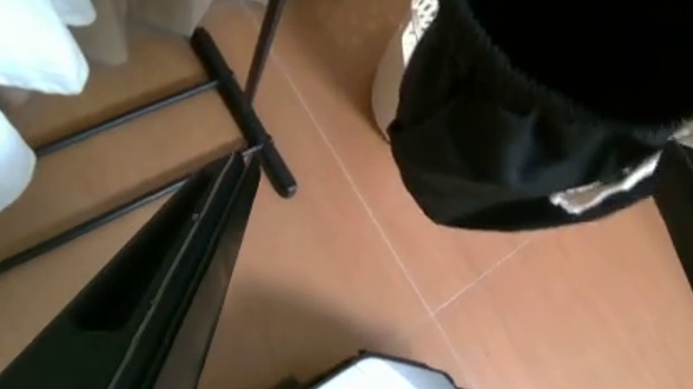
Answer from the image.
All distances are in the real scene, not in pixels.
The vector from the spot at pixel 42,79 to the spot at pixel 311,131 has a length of 584 millimetres.
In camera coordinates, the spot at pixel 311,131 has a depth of 1228 millimetres.
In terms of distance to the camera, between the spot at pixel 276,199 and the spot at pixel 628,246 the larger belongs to the spot at pixel 628,246.
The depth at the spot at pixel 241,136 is 1171 millimetres.
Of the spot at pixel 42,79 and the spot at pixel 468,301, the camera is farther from the spot at pixel 468,301.
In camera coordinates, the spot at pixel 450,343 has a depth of 1184 millimetres.
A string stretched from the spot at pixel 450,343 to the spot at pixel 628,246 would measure 604 millimetres.
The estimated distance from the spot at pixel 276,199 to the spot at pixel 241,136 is 151 millimetres.
